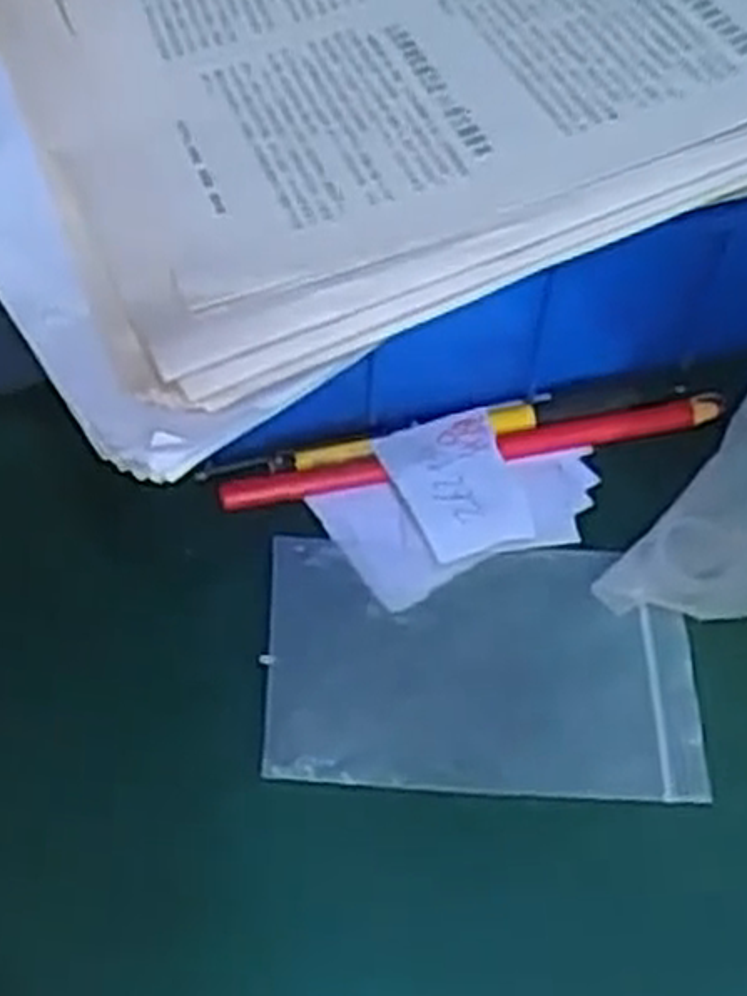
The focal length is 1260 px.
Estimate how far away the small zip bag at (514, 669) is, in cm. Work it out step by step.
Opposite edges: (263, 661), (695, 680)
Actual size parallel to the image plane ≈ 12.8 cm
Apparent size = √((695 - 263)² + (680 - 661)²) = 432 px
Depth = focal length × actual size / apparent size = 1260 × 12.8 / 432 = 37.3 cm
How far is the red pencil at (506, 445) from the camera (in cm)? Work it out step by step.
Opposite edges: (218, 497), (724, 405)
Actual size parallel to the image plane ≈ 16.8 cm
Apparent size = √((724 - 218)² + (497 - 405)²) = 514 px
Depth = focal length × actual size / apparent size = 1260 × 16.8 / 514 = 41.2 cm
